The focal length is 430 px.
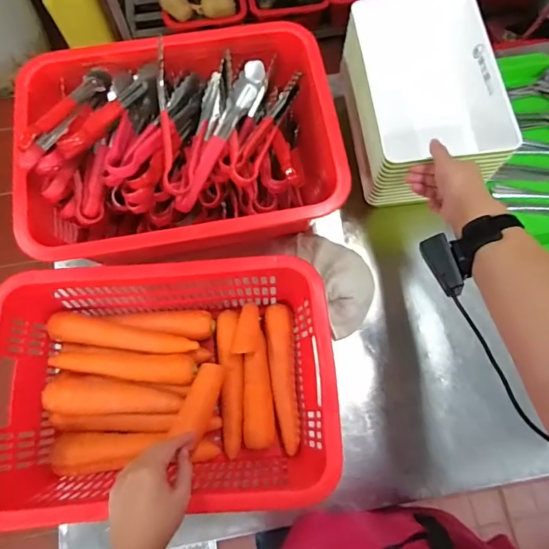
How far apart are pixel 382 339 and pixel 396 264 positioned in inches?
5.10

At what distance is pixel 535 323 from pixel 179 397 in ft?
1.563

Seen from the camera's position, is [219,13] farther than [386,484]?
Yes

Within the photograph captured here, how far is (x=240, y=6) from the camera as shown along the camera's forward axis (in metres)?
1.550

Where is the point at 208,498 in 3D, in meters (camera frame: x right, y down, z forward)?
(-0.076, 0.261, 0.502)

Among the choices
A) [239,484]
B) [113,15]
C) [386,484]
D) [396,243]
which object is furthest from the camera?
[113,15]

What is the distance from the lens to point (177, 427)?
597 millimetres

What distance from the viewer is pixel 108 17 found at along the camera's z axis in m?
1.534

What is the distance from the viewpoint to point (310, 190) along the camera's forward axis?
2.446 ft

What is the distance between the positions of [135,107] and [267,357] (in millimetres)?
443

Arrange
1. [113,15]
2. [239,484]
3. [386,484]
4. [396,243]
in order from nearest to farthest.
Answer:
[239,484] → [386,484] → [396,243] → [113,15]

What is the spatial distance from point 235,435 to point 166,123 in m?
0.466

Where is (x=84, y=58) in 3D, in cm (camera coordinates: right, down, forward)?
(-30.2, -34.4, 66.9)

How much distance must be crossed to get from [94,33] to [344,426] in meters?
1.572

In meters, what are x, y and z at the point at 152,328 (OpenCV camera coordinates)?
(-0.187, 0.082, 0.654)

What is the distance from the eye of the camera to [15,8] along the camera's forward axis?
4.861ft

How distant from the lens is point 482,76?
0.642m

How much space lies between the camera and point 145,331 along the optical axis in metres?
0.653

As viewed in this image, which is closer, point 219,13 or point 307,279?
point 307,279

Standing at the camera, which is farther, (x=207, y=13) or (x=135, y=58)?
(x=207, y=13)

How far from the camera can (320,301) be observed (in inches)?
23.15

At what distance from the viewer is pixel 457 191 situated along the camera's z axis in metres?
0.517

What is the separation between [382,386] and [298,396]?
14.8cm
